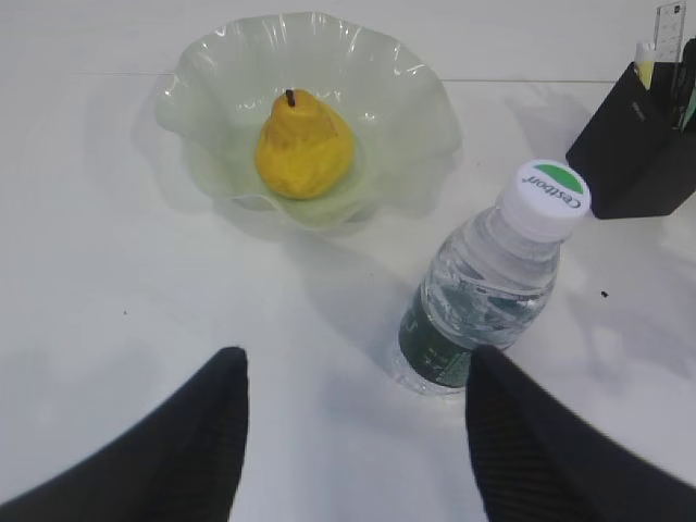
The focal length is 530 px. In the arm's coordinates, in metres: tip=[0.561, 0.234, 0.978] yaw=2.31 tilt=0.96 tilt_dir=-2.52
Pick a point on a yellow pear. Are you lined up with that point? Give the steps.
Yellow pear: pixel (303, 147)
Where the gripper would land if lowered vertically: (285, 516)
Error right in the image ≈ -0.009 m, ignoring height (the point only appears right of the landing spot because of the viewpoint)
Error up in the image ≈ 0.215 m
Image right, in the arm's axes = (cos(yaw), sin(yaw)) = (cos(2.31), sin(2.31)) = (-0.674, 0.739)
Image up, in the arm's axes = (-sin(yaw), cos(yaw)) = (-0.739, -0.674)
Move = error right × image right + error up × image up = -0.009 × (-0.674, 0.739) + 0.215 × (-0.739, -0.674) = (-0.153, -0.152) m
Goal = tip + move = (0.561, 0.234) + (-0.153, -0.152) = (0.408, 0.082) m
Length of the move = √((-0.153)² + (-0.152)²) = 0.216 m
Lined up (within 0.02 m)? 0.216 ≥ 0.02, so no
